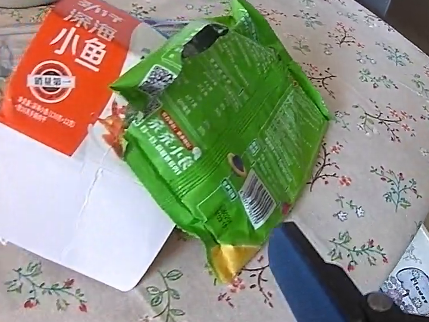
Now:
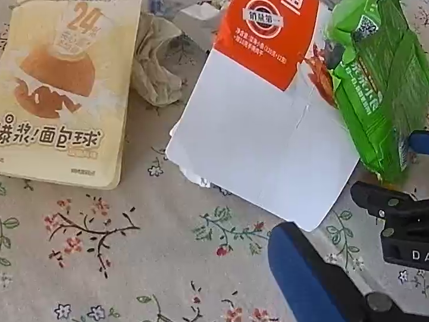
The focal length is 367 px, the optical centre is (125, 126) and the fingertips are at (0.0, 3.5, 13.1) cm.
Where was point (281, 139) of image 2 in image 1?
[74, 203]
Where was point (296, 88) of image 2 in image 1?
[85, 152]
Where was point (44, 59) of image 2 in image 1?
out of view
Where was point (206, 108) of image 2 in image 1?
out of view
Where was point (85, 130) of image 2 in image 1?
out of view
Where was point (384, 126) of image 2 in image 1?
[206, 184]
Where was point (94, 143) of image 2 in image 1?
out of view
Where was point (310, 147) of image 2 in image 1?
[110, 209]
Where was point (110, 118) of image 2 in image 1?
out of view
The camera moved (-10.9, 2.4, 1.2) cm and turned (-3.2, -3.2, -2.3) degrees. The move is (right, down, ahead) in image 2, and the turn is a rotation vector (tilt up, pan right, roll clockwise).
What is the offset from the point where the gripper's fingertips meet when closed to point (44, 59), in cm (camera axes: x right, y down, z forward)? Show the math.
Match in image 1: out of view, so can't triangulate
Depth by eye ≈ 23.5 cm
Right of the camera ≈ -5.3 cm
Down from the camera ≈ -4.4 cm
From the fingertips = (right, down, depth) − fingertips = (-5.3, -4.4, 23.5) − (0.0, 3.5, 13.1) = (-5.3, -7.9, 10.4) cm
Is that point where the fingertips would close? no
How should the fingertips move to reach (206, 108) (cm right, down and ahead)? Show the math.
Match in image 1: out of view, so can't triangulate
Depth by eye ≈ 19.3 cm
Right of the camera = (x − centre x) × depth ÷ focal length = (206 − 125) × 19.3 ÷ 367 = 4.3 cm
Down from the camera = (y − centre y) × depth ÷ focal length = (108 − 126) × 19.3 ÷ 367 = -0.9 cm
From the fingertips = (right, down, depth) − fingertips = (4.3, -0.9, 19.3) − (0.0, 3.5, 13.1) = (4.3, -4.4, 6.2) cm
Is that point where the fingertips would close? no
